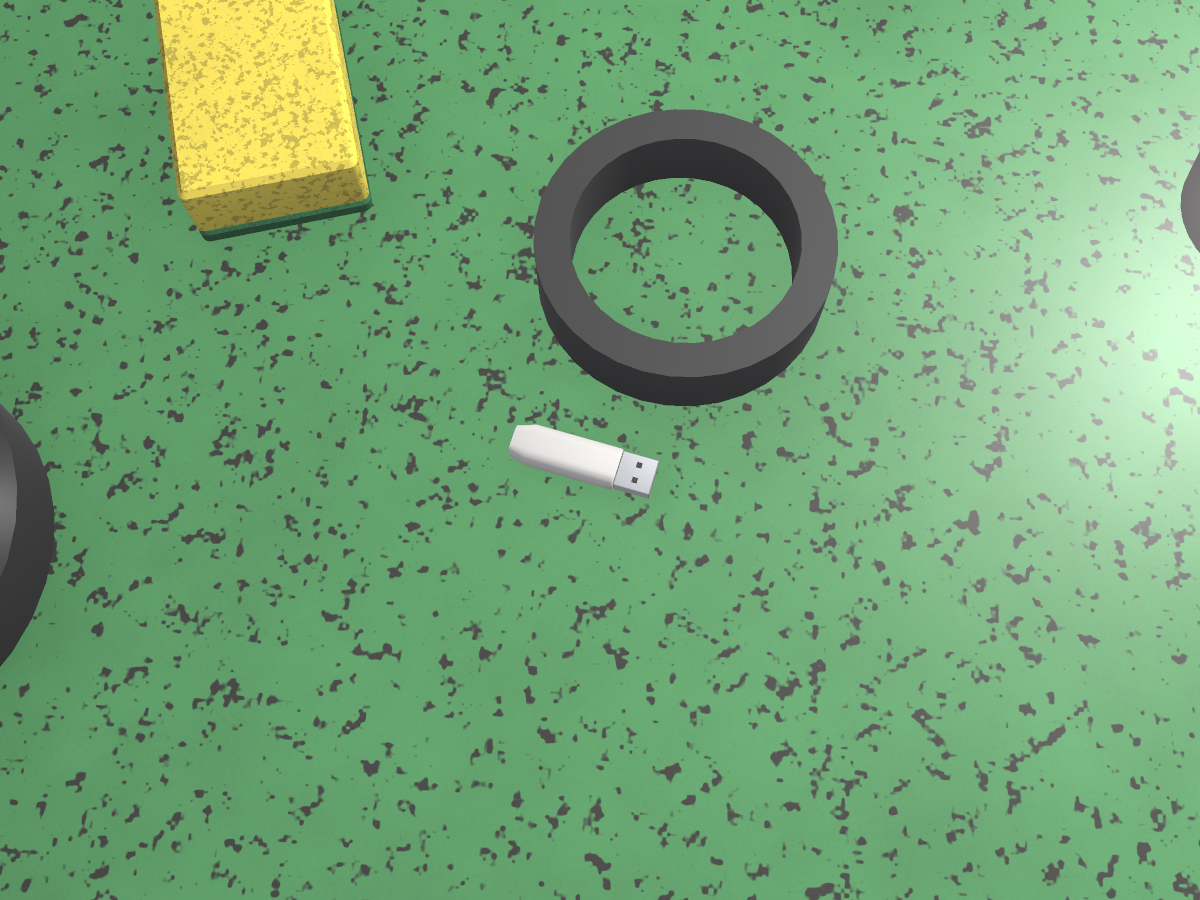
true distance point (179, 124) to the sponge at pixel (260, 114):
0.027 meters
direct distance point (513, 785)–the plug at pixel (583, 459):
0.103 meters
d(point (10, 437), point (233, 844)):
0.141 meters
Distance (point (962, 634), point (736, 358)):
0.111 meters
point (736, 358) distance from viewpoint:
0.398 meters
